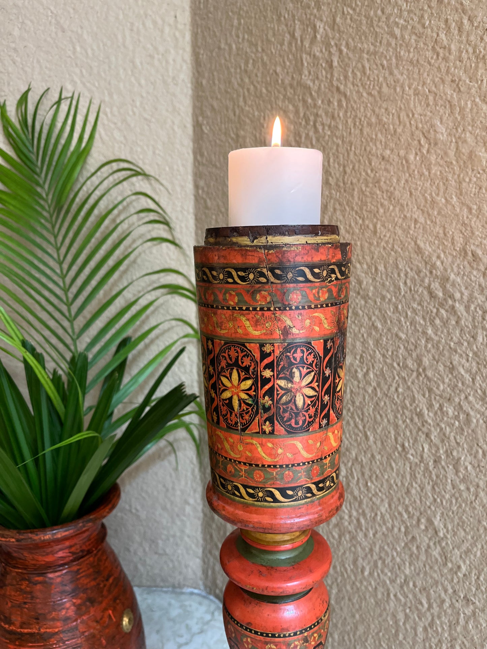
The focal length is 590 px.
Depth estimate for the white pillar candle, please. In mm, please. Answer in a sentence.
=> The distance between the lens and the white pillar candle is 441 millimeters.
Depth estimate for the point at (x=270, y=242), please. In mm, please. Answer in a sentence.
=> The distance between the lens and the point at (x=270, y=242) is 421 millimeters.
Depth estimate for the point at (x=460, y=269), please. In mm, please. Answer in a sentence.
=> The distance between the lens and the point at (x=460, y=269) is 532 millimeters.
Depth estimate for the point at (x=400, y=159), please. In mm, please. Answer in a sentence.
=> The distance between the lens and the point at (x=400, y=159) is 570 millimeters.
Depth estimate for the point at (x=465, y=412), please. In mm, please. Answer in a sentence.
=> The distance between the lens and the point at (x=465, y=412) is 546 millimeters.
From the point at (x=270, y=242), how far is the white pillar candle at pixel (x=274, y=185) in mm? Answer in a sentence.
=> The 3D distance between the point at (x=270, y=242) and the white pillar candle at pixel (x=274, y=185) comes to 50 millimeters.
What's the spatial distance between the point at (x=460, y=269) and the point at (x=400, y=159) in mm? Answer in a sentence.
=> A straight line from the point at (x=460, y=269) to the point at (x=400, y=159) would be 124 millimeters long.
